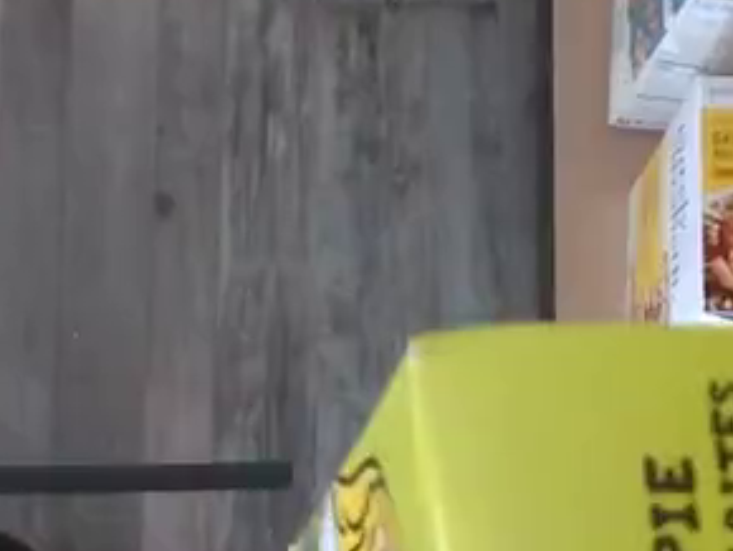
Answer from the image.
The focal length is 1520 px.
Question: Using depth, how far is the point at <708, 109> from the point at <645, 82>? Measure in centimeters. A rough figure will do.
Answer: 14 cm

Question: Please report the distance between the lens and the point at <400, 259>. Measure in centimeters. A rough figure will do.
Answer: 109 cm

Question: Along the optical axis, what's the offset from the point at <708, 109> to the point at <345, 415>? Measure in centimeters. A rough figure will do.
Answer: 23 cm

Question: Give me the depth of the point at <572, 254>. Measure in centimeters. A rough figure will do.
Answer: 101 cm

Question: Can you measure the point at <400, 259> to the point at <345, 415>? Measure in centimeters. A rough figure will do.
Answer: 12 cm

Question: what is distance between the point at <155, 521> and the point at <572, 254>
Measure in centimeters. A rough figure will do.
Answer: 33 cm

Question: How much distance separates the camera from the point at <221, 511>? Measure in centimeters. A rough figure will do.
Answer: 103 cm

